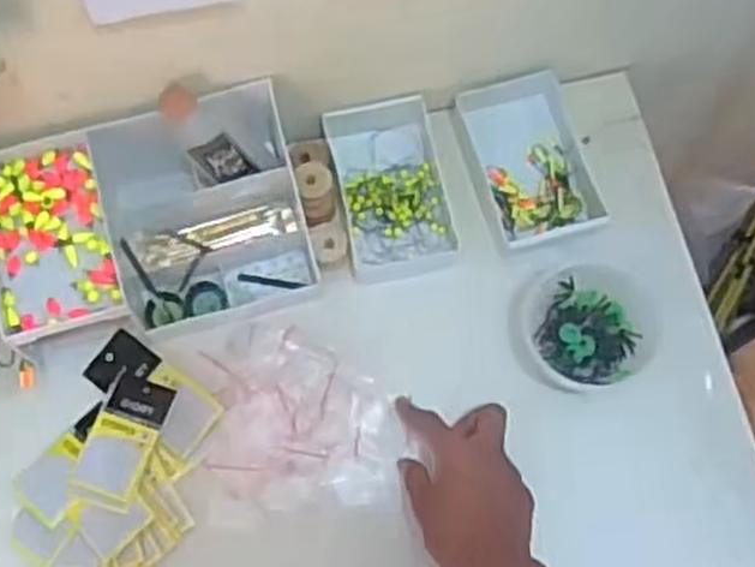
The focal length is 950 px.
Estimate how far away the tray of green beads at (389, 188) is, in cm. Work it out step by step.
Opposite edges: (373, 103), (411, 273)
Real size ≈ 14.0 cm
Size in the image = √((411 − 373)² + (273 − 103)²) = 174 px
Depth = focal length × real size / size in the image = 950 × 14.0 / 174 = 76.4 cm
